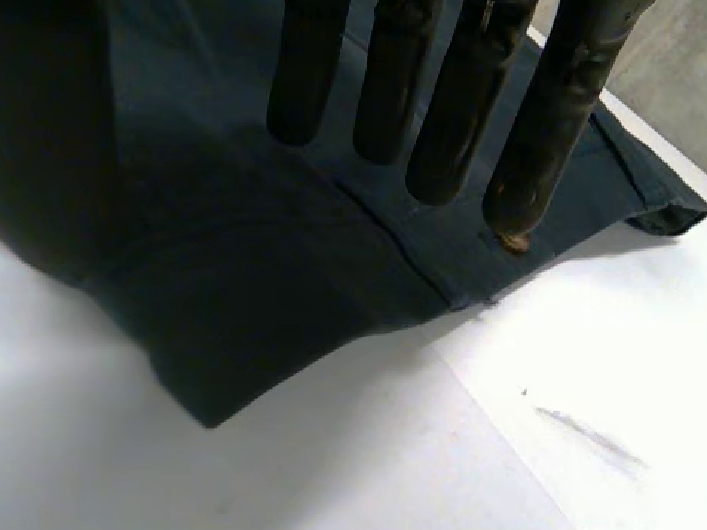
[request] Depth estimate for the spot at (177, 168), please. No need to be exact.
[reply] Estimated at 16 centimeters.
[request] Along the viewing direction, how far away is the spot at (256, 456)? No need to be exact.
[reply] That's 13 centimeters.
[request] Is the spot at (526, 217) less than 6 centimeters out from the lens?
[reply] no
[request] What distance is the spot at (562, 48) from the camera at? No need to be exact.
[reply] Somewhere near 11 centimeters.
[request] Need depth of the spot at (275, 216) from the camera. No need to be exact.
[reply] Roughly 17 centimeters from the viewpoint.
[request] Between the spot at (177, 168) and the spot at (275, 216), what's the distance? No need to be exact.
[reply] It's about 3 centimeters.
